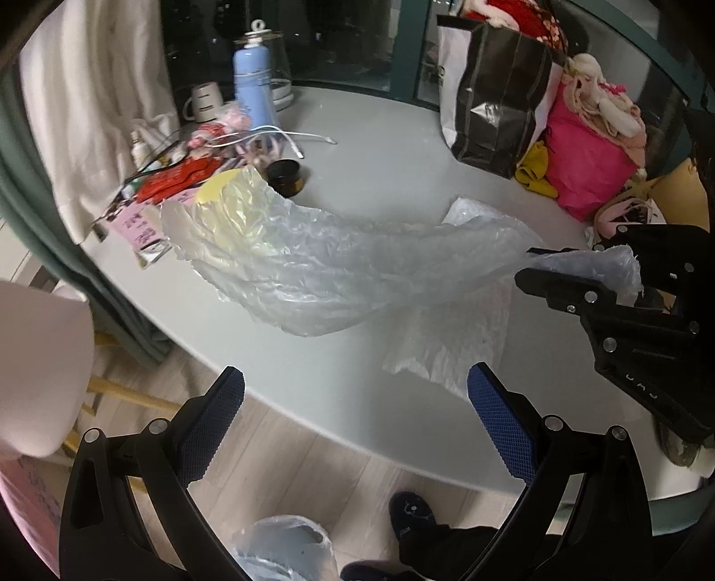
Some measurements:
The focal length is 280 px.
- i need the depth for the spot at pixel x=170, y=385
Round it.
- Around 75 centimeters
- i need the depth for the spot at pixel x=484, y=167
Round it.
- Around 46 centimeters
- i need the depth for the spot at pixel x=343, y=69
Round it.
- Around 66 centimeters
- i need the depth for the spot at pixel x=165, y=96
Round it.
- Around 38 centimeters
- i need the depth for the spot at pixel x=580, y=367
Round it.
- Around 25 centimeters
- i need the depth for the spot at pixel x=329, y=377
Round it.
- Around 24 centimeters
